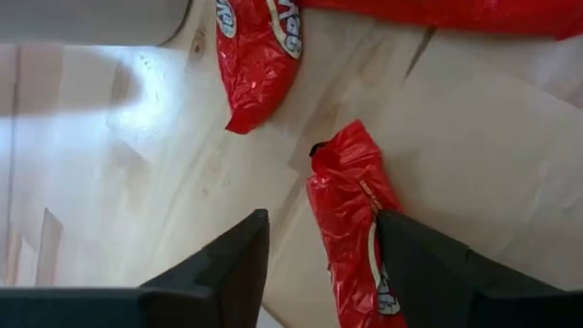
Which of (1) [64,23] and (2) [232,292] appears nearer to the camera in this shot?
(2) [232,292]

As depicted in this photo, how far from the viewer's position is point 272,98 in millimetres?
107

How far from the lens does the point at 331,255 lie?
0.103 m

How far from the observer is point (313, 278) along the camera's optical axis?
0.128m

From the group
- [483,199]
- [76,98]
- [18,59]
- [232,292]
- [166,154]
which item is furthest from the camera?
[18,59]

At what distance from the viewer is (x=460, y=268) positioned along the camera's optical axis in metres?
0.065

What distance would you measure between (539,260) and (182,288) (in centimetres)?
9.7

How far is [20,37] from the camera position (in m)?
0.094

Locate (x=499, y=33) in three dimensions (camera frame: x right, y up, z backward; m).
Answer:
(0.055, 0.035, -0.082)

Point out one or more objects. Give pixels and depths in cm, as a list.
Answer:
- red candy packet [358,236]: 10.0 cm

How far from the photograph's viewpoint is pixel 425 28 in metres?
0.091

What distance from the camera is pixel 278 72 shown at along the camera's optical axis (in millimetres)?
102

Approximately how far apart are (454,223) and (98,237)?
0.670 ft

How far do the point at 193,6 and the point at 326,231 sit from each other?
10.3 cm

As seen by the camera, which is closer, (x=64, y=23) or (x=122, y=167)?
(x=64, y=23)

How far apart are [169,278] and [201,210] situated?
9.2cm

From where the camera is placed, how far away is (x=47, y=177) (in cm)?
21.6

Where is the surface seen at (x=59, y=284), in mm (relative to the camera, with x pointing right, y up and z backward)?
(-178, -93, -242)
